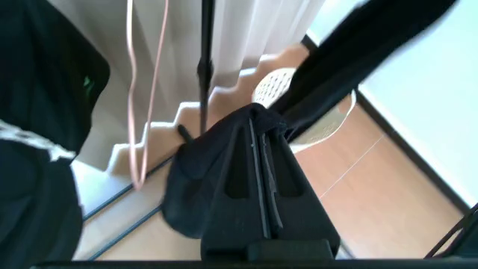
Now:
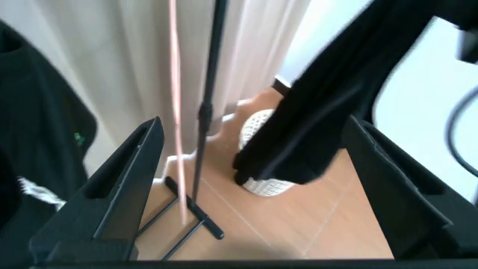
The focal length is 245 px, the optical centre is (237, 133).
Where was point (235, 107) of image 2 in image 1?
[257, 62]
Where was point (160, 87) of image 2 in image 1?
[172, 34]
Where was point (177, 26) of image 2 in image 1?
out of view
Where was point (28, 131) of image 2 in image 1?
[16, 75]
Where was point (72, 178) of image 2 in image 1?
[67, 123]
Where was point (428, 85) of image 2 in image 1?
out of view
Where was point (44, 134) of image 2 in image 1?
[35, 78]
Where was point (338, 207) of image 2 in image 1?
[345, 178]
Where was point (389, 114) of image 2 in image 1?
[423, 90]
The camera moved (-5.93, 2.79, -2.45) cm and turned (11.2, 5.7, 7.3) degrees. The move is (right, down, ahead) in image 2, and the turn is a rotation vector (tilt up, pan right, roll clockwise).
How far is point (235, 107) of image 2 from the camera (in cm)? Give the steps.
Match in image 1: (257, 62)
Lens distortion: small
With the camera's turn undone = (257, 62) rotated by (-11.2, -5.7, -7.3) degrees = (226, 111)
Parallax in x = 226 − 235 = -9 px, too small to triangulate
Estimated depth ≈ 153.8 cm
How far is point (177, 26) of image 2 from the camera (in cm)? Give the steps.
Match in image 1: out of view, so can't triangulate
Estimated depth ≈ 68.0 cm
